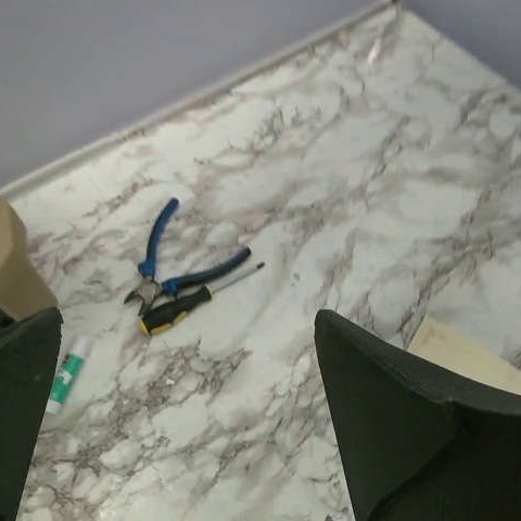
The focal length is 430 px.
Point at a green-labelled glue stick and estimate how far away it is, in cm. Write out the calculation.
Location: (78, 352)
Opposite edges: (49, 412), (85, 337)
Size in pixels = √((85 - 49)² + (412 - 337)²) = 83 px
Actual size ≈ 8.1 cm
Distance from the camera = focal length × actual size / size in pixels = 430 × 8.1 / 83 = 42.0 cm
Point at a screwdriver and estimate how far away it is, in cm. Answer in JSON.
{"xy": [165, 315], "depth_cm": 45.3}
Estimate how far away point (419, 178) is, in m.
0.553
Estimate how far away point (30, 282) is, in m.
0.389
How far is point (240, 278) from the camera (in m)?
0.494
